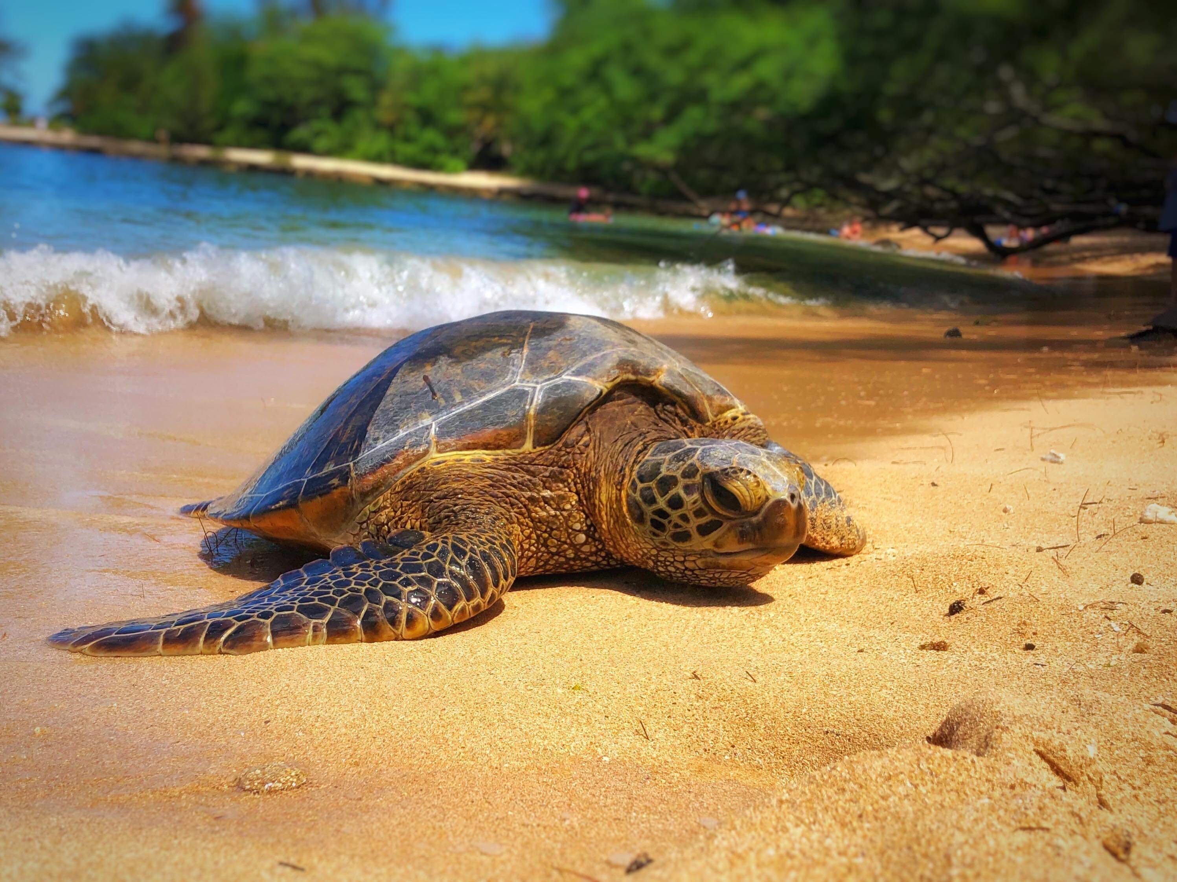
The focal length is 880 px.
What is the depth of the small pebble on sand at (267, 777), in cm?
154.3
